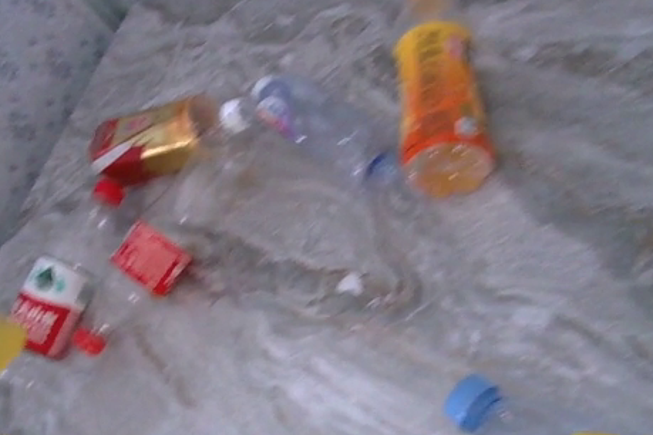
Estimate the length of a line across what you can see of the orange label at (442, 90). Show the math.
Physical size ≈ 5.2 cm
Opposite edges: (402, 94), (476, 87)
Size in pixels = √((476 - 402)² + (94 - 87)²) = 74 px
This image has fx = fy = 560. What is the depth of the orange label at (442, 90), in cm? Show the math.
Distance from the camera = focal length · physical size / size in pixels = 560 · 5.2 / 74 = 39.4 cm
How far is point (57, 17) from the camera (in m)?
0.825
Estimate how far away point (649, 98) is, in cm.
37.5
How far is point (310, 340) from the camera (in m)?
0.427
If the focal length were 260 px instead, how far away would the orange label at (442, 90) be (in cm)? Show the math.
Distance from the camera = focal length · physical size / size in pixels = 260 · 5.2 / 74 = 18.3 cm
